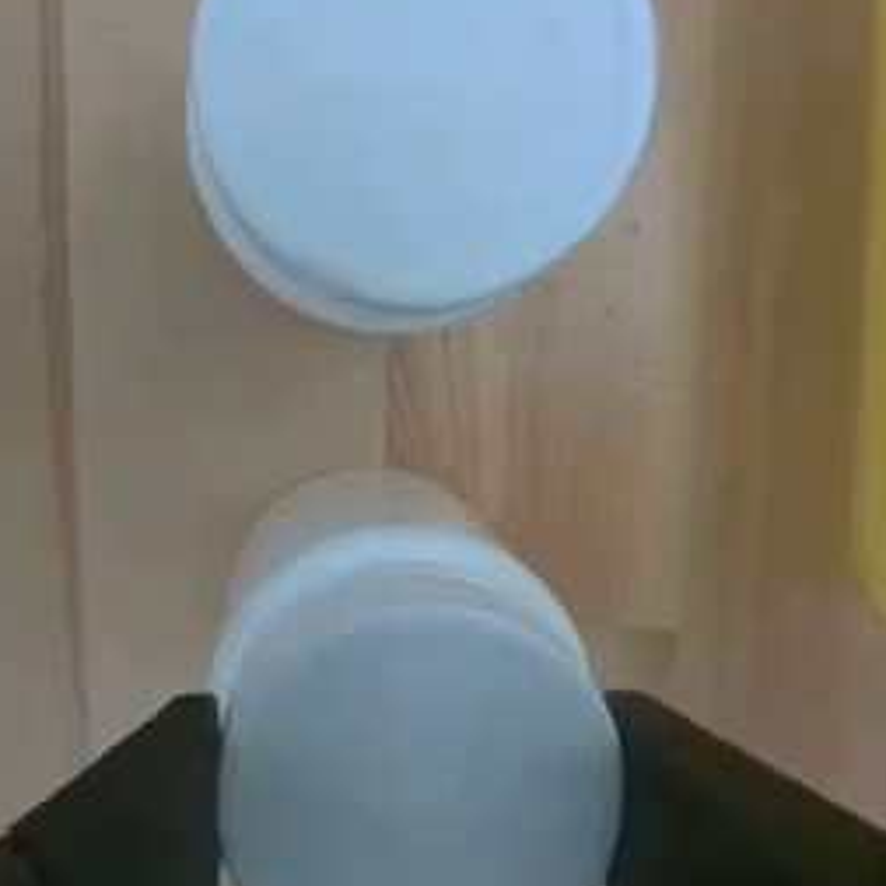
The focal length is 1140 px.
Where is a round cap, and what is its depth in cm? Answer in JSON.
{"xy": [425, 33], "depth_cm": 8.3}
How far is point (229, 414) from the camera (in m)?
0.159
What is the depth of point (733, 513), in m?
0.163
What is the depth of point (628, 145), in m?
0.085
